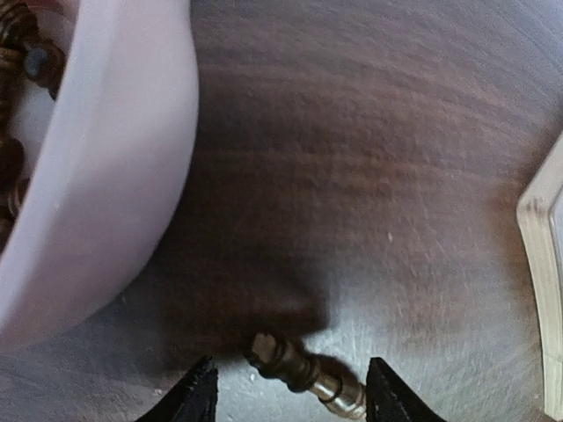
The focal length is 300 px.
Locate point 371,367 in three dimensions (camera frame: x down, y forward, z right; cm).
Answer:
(4.9, 8.7, 2.7)

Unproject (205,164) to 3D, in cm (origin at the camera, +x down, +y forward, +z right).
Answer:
(-1.8, 9.3, -2.7)

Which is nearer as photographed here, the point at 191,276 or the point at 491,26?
the point at 191,276

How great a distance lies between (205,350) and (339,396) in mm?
57

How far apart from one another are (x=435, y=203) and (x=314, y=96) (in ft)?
0.22

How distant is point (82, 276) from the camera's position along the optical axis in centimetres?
5.4

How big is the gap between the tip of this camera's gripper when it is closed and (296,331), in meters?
0.02

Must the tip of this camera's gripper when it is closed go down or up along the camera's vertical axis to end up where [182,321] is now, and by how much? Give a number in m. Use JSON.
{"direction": "up", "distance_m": 0.017}

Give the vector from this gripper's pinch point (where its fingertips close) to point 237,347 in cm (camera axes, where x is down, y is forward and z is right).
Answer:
(-0.6, 0.9, -2.1)

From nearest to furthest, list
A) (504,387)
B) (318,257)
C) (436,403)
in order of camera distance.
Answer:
(318,257) → (436,403) → (504,387)

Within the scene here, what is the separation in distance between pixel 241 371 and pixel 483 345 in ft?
0.45

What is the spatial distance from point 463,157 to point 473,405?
16.3 cm

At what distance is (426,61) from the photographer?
10.9cm

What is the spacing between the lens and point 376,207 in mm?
109

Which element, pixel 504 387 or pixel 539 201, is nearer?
pixel 539 201

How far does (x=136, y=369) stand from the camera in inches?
3.66

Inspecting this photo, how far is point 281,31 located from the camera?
0.306 feet

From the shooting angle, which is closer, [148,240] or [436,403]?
[148,240]

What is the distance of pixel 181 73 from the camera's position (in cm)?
6.7

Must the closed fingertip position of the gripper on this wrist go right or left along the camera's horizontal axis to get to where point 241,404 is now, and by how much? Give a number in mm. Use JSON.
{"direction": "left", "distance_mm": 21}

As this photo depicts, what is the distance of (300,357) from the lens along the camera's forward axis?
0.334ft

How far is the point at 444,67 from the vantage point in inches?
4.40

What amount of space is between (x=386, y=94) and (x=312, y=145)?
3.9 cm

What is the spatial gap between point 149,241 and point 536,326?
0.24 m

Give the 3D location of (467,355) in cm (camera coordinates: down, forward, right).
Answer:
(7.7, 13.5, 10.1)

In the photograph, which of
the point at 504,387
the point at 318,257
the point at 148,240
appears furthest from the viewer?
the point at 504,387

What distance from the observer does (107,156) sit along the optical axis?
1.83 inches
